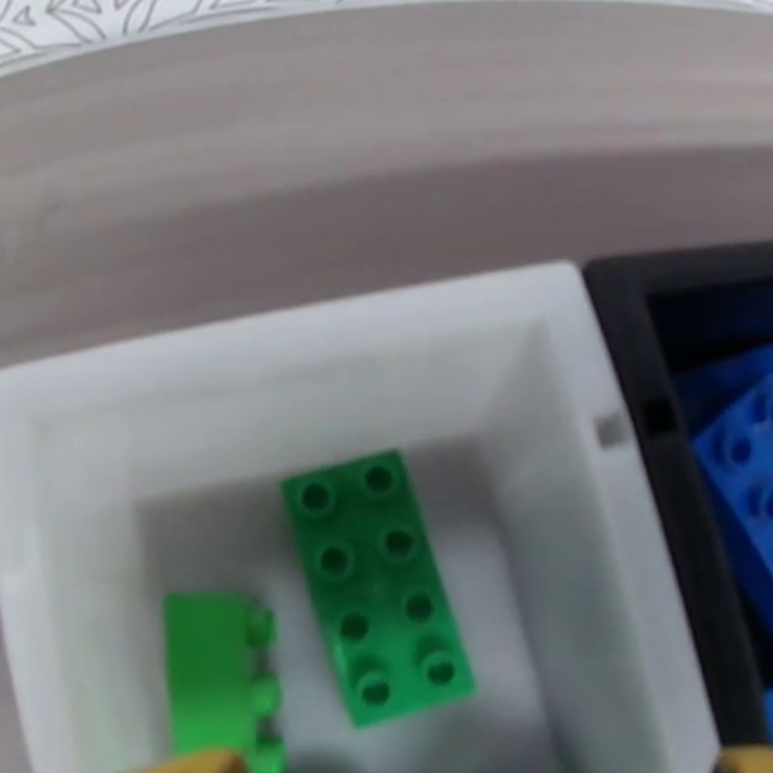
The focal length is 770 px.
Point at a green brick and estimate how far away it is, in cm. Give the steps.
Position in the image: (381, 608)
Endpoints: (337, 465), (415, 711)
Apparent span = sqrt((415 - 337)^2 + (711 - 465)^2) = 258 px
Actual span ≈ 6.3 cm
Depth = focal length * actual span / apparent span = 770 * 6.3 / 258 = 18.8 cm
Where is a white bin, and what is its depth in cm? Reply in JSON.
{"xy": [140, 459], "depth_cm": 16.2}
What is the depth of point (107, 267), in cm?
21.3
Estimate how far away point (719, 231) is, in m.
0.254
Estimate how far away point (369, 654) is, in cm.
17.4
